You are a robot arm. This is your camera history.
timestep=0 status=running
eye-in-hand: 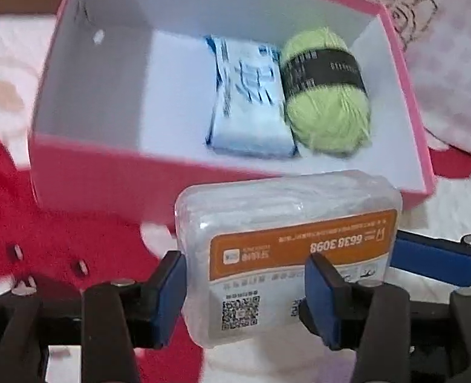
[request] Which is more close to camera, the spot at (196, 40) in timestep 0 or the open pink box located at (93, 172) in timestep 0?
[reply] The open pink box located at (93, 172) in timestep 0
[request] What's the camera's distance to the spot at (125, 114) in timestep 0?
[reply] 37 centimeters
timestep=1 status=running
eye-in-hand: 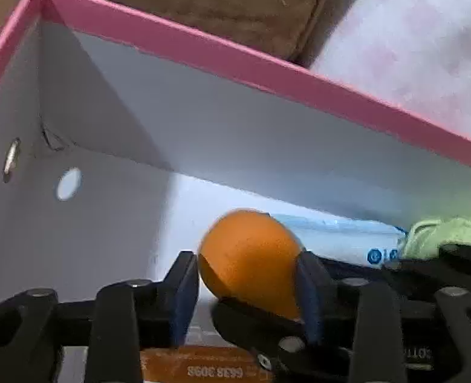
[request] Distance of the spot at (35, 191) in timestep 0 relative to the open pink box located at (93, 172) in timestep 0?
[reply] 6 centimeters
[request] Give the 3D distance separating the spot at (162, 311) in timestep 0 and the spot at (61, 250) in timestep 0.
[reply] 23 centimeters
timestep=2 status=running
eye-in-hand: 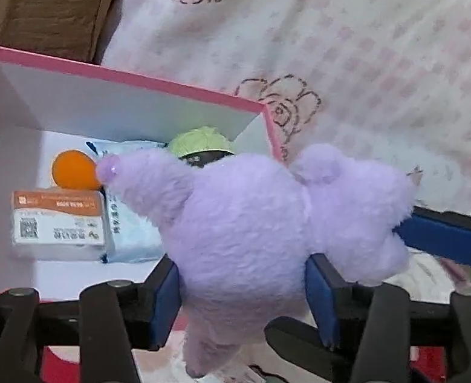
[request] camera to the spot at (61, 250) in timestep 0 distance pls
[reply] 31 centimeters
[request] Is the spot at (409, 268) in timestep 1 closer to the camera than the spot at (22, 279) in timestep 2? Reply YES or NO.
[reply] YES
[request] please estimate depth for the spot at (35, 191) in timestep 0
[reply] 29 centimeters
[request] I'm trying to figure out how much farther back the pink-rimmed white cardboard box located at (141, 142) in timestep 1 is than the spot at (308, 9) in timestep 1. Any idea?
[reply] 3 centimeters
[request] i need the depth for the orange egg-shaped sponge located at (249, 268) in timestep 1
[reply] 15 centimeters
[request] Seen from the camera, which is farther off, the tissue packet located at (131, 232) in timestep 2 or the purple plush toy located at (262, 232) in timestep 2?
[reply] The tissue packet
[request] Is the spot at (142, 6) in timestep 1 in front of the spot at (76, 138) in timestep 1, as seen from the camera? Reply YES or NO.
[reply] YES
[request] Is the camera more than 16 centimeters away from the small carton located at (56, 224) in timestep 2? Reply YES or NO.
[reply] YES
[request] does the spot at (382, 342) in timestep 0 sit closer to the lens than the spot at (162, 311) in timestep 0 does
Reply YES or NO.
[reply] YES
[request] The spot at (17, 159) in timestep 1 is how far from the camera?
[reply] 17 centimeters
